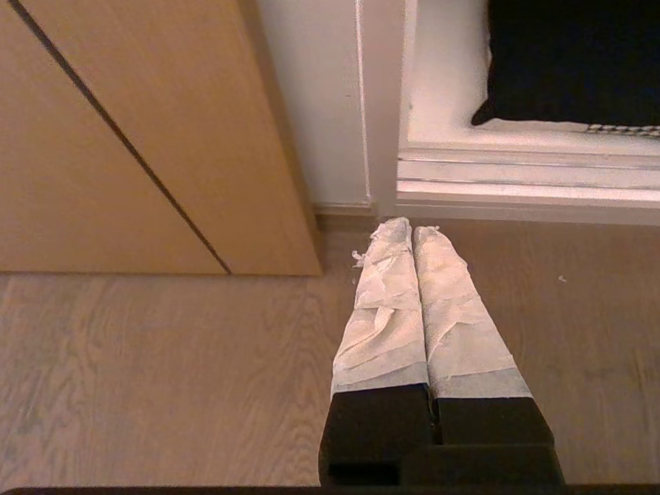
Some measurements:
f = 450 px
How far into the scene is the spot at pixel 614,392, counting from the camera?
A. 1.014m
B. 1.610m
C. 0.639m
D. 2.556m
C. 0.639m
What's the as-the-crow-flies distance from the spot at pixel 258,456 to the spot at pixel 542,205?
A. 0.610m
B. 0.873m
A. 0.610m
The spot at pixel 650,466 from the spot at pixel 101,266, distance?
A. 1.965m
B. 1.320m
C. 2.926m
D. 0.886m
D. 0.886m
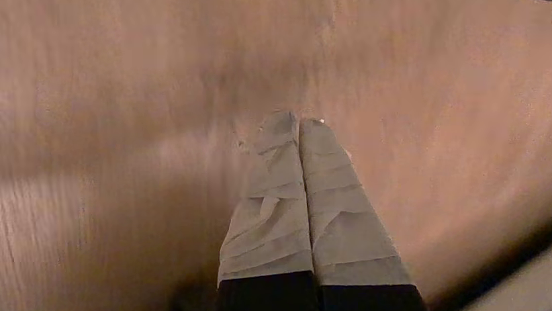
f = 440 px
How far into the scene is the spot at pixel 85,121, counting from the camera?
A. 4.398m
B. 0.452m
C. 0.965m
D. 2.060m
B. 0.452m
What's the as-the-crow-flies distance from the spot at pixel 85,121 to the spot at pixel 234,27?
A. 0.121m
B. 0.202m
B. 0.202m
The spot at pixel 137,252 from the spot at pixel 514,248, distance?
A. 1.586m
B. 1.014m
A. 1.586m
